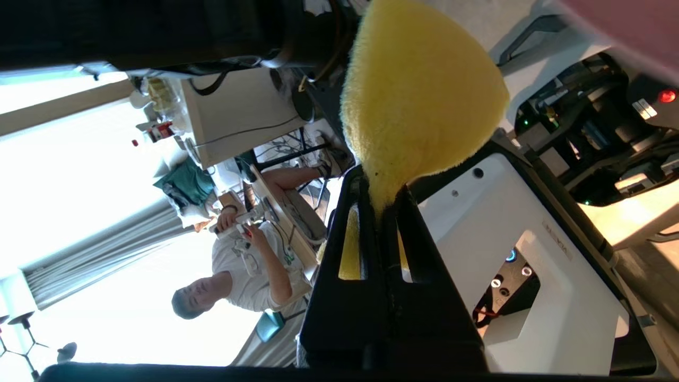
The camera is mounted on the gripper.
What's the z-distance of point (607, 72) from the camera?
Approximately 0.8 meters.
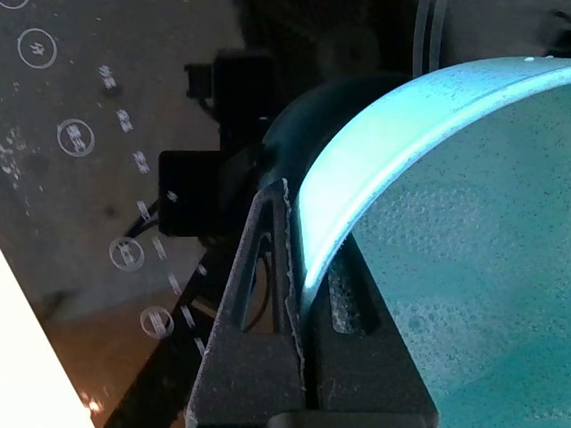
What's the z-distance of point (100, 409) from the camera?
Approximately 0.2 meters.
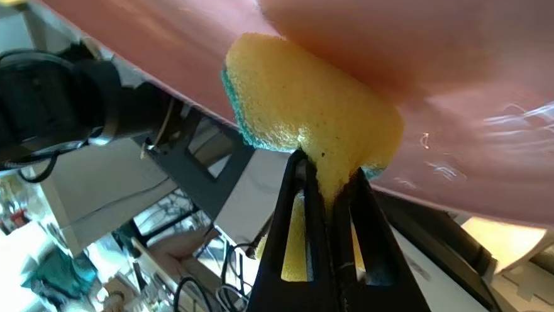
What's the z-distance of point (182, 230) from the camera?
Approximately 2.2 meters.
